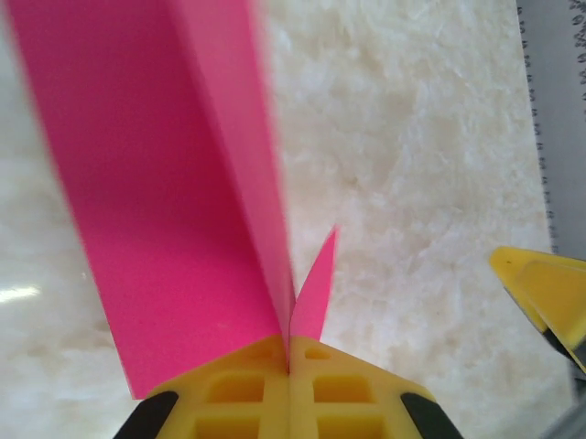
Comparing the surface at (341, 308) and the surface at (27, 248), the smaller distance from the camera belongs to the surface at (27, 248).
The distance between the lens and the surface at (407, 119) is 38.8 cm.
The surface at (428, 205) appears at a camera distance of 39.5 cm.
